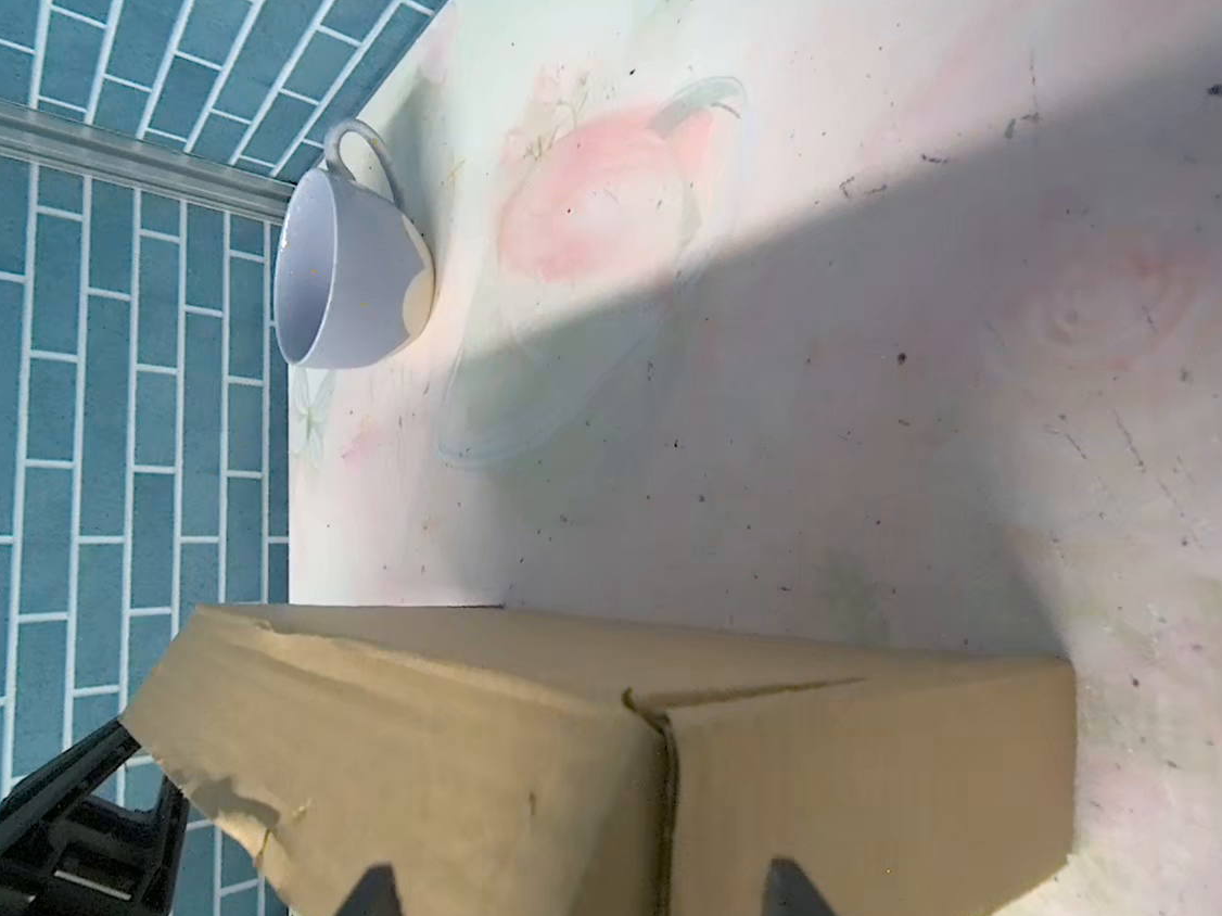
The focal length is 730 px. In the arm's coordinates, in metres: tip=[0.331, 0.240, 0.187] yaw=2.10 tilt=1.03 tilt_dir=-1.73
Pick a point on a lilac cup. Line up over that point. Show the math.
Lilac cup: at (349, 271)
Going straight down, the gripper lands at: (669, 857)
Error right in the picture ≈ -0.343 m
Error up in the picture ≈ 0.204 m
Picture right, in the arm's axes = (cos(yaw), sin(yaw)) = (cos(2.10), sin(2.10)) = (-0.505, 0.863)
Picture up, in the arm's axes = (-sin(yaw), cos(yaw)) = (-0.863, -0.505)
Move = error right × picture right + error up × picture up = -0.343 × (-0.505, 0.863) + 0.204 × (-0.863, -0.505) = (-0.003, -0.399) m
New position = tip + move = (0.331, 0.240) + (-0.003, -0.399) = (0.328, -0.159) m
Distance to move = √((-0.003)² + (-0.399)²) = 0.399 m
Already lined up (within 0.02 m)? 0.399 ≥ 0.02, so no
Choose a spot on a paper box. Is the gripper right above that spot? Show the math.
Paper box: at (467, 735)
Going straight down, the gripper lands at: (669, 857)
Error right in the picture ≈ -0.041 m
Error up in the picture ≈ 0.010 m
Picture right, in the arm's axes = (cos(yaw), sin(yaw)) = (cos(2.10), sin(2.10)) = (-0.505, 0.863)
Picture up, in the arm's axes = (-sin(yaw), cos(yaw)) = (-0.863, -0.505)
Move = error right × picture right + error up × picture up = -0.041 × (-0.505, 0.863) + 0.010 × (-0.863, -0.505) = (0.012, -0.040) m
New position = tip + move = (0.331, 0.240) + (0.012, -0.040) = (0.343, 0.200) m
Distance to move = √(0.012² + (-0.040)²) = 0.042 m
Lined up (within 0.02 m)? 0.042 ≥ 0.02, so no
